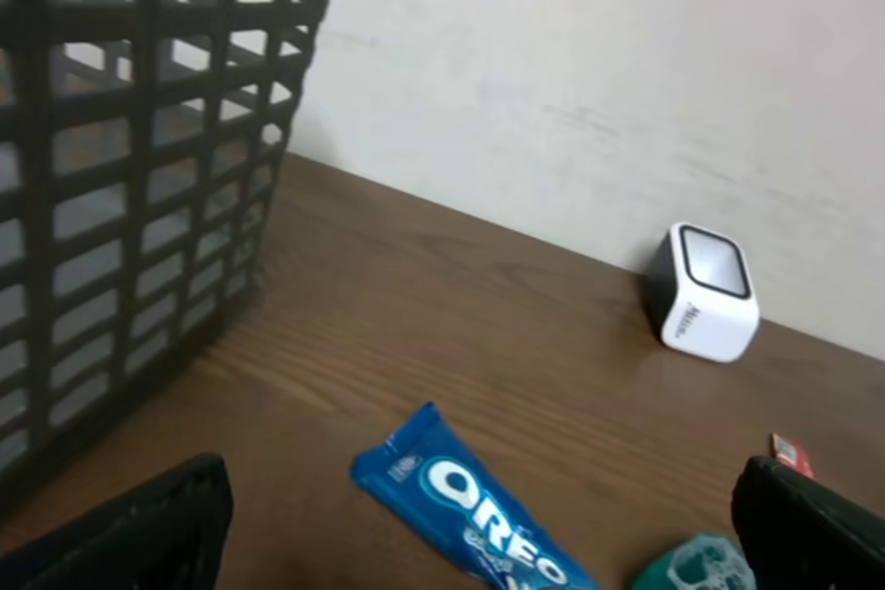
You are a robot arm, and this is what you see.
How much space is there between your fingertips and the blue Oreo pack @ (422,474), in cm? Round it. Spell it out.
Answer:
Nineteen centimetres
